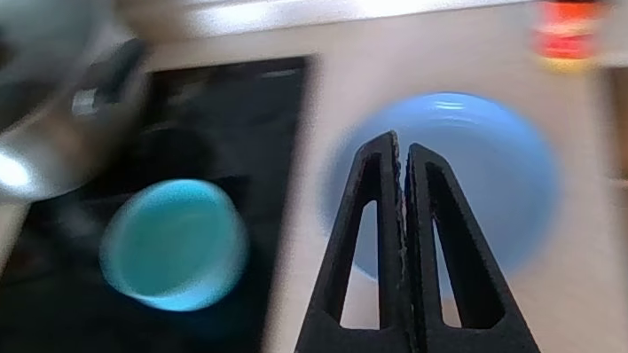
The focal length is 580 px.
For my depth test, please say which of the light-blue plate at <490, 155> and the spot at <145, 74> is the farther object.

the spot at <145, 74>

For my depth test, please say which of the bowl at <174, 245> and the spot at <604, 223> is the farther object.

the bowl at <174, 245>

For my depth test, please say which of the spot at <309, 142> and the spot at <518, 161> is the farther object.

the spot at <309, 142>

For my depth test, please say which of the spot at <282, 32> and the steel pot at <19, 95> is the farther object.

the spot at <282, 32>

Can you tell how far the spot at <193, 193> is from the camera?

537 mm

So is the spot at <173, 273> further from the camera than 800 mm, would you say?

no

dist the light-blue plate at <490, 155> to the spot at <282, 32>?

308 mm

